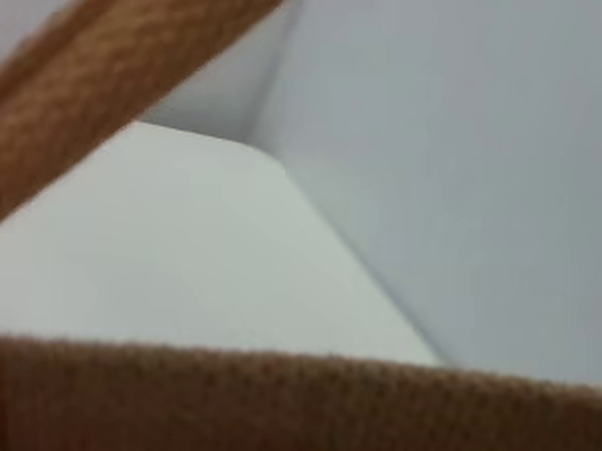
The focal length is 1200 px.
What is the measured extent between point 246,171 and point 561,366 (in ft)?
0.841

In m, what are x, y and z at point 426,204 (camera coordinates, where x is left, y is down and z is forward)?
(-0.067, -0.011, 0.647)

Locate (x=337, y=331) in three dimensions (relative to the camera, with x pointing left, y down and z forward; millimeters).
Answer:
(-18, 51, 579)

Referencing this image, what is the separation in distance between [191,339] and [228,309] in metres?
0.043

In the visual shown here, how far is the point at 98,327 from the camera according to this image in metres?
0.495

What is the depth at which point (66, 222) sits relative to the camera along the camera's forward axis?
0.574m

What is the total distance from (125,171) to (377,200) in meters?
0.143

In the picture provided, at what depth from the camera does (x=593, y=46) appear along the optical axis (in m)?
0.562

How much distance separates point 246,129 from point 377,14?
0.467 ft

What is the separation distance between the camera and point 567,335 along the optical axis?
1.810ft

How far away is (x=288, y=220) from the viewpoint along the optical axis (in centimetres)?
68.5

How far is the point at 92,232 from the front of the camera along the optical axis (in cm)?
57.4

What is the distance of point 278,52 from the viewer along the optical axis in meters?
0.793

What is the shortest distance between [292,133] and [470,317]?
22.1cm

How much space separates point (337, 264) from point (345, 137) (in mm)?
101

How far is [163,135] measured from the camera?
741 millimetres

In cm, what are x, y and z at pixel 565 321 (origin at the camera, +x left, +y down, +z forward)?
(-12.0, 4.4, 55.3)

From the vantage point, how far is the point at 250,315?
558 mm
